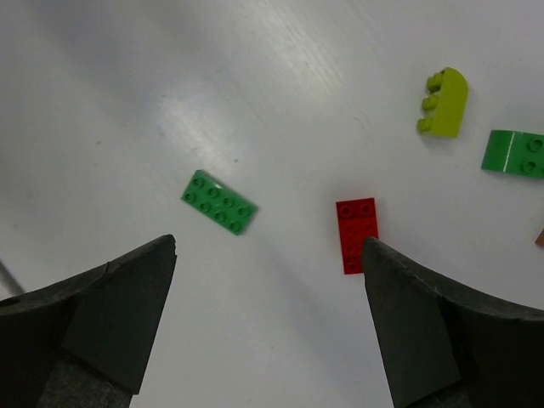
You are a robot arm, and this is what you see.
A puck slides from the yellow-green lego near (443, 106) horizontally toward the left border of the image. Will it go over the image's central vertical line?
yes
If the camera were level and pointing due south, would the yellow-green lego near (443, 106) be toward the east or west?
west
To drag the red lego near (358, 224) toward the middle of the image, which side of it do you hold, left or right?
left
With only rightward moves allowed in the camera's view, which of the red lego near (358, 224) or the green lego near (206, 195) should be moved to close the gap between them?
the green lego
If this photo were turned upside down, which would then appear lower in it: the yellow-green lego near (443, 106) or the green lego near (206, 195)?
the yellow-green lego
